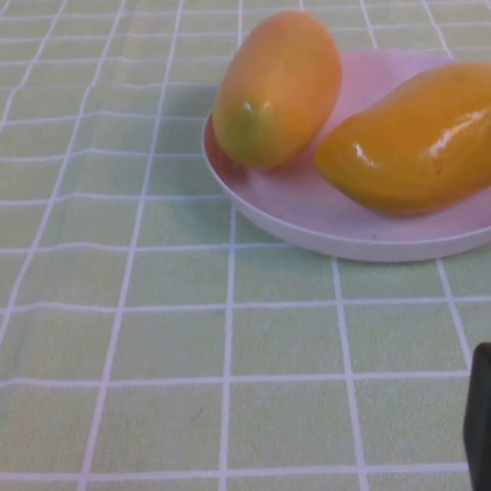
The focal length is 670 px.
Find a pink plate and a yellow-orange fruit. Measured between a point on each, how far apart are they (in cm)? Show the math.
Pink plate: pixel (287, 201), depth ≈ 34.3 cm
Yellow-orange fruit: pixel (279, 87), depth ≈ 32.0 cm
Gap across the image ≈ 5.3 cm
Depth gap = 34.3 - 32.0 = 2.3 cm
Total distance = sqrt(gap across the image^2 + depth gap^2) = sqrt(5.3^2 + 2.3^2) = 5.8 cm
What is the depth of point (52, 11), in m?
0.54
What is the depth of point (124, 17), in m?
0.53
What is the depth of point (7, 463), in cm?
23.9
